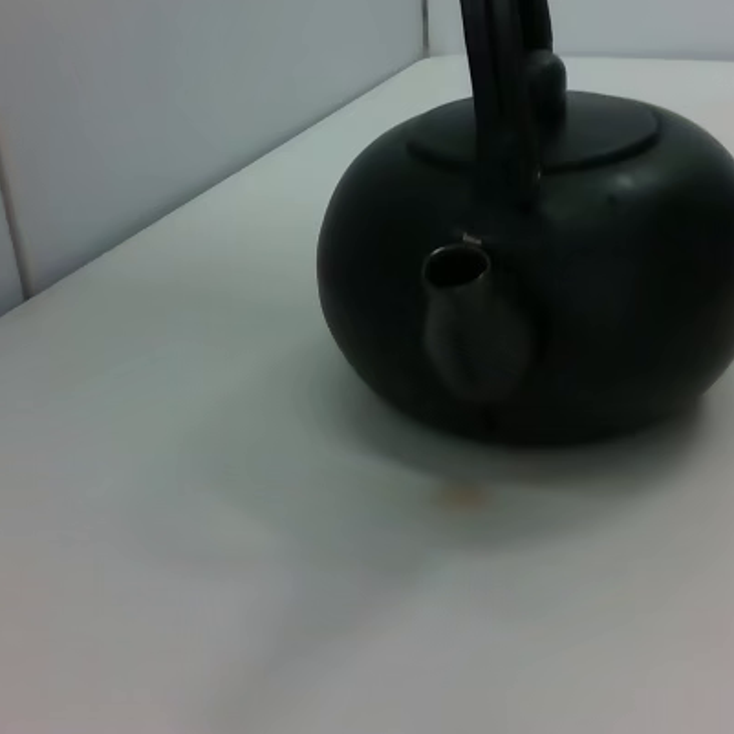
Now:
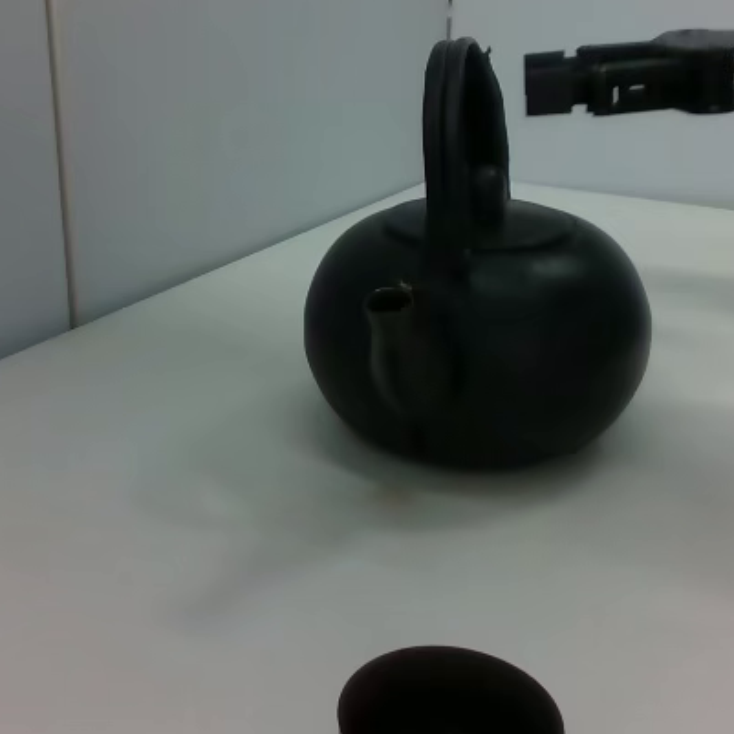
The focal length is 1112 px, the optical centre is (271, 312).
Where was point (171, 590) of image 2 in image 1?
[197, 675]
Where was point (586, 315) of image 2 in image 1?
[693, 241]
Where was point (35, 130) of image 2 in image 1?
out of view
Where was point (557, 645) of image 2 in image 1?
[727, 709]
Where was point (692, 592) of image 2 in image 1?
out of view
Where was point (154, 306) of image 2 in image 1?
[123, 257]
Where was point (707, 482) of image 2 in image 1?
out of view
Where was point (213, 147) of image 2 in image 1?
[170, 55]
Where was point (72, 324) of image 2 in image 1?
[25, 294]
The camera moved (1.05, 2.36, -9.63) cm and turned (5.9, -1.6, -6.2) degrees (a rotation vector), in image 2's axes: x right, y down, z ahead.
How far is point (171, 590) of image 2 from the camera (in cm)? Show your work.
Same point in image 1: (197, 675)
Lens distortion: small
With the camera's turn undone = (197, 675) rotated by (-5.9, 1.6, 6.2) degrees = (179, 796)
Disparity in y = 796 − 590 = 206 px
Pixels from centre = 796 − 312 = 484 px
Depth = (focal length × move down − pixels from centre × move ahead) ÷ disparity = (1112 × 2.36 − 484 × (-9.63)) ÷ 206 = (2624.32 − (-4660.92)) ÷ 206 = 7285.24 ÷ 206 = 35.4 cm
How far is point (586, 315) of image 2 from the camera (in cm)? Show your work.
Same point in image 1: (693, 241)
Lens distortion: small
With the camera's turn undone = (693, 241) rotated by (-5.9, 1.6, 6.2) degrees = (728, 404)
Disparity in x = 728 − 586 = 142 px
Pixels from centre = 728 − 271 = 457 px
Depth = (focal length × move right − pixels from centre × move ahead) ÷ disparity = (1112 × 1.05 − 457 × (-9.63)) ÷ 142 = (1167.6 − (-4400.91)) ÷ 142 = 5568.51 ÷ 142 = 39.2 cm
